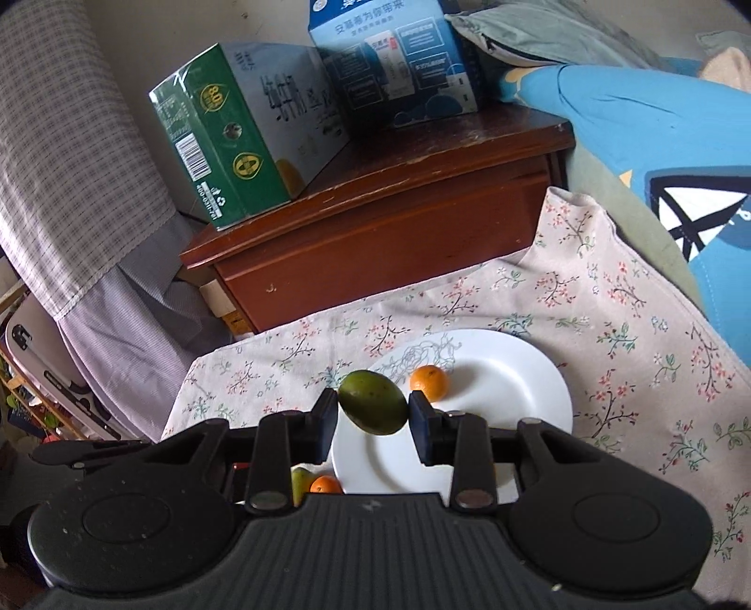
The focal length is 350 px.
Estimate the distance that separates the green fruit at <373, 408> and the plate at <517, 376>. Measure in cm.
19.1

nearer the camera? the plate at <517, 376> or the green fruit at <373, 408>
green fruit

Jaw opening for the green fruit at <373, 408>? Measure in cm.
3.2

